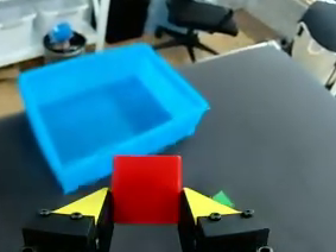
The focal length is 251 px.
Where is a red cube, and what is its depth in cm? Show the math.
Pixel: (147, 187)
Opposite edges: (110, 189), (180, 189)
Span in the image = 180 - 110 = 70 px
Physical span ≈ 3.3 cm
Depth = focal length * physical span / span in the image = 251 * 3.3 / 70 = 11.8 cm
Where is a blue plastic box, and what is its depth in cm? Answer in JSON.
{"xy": [92, 163], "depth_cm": 26.5}
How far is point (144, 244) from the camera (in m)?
0.260
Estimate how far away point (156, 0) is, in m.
1.866
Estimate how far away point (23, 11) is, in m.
1.282
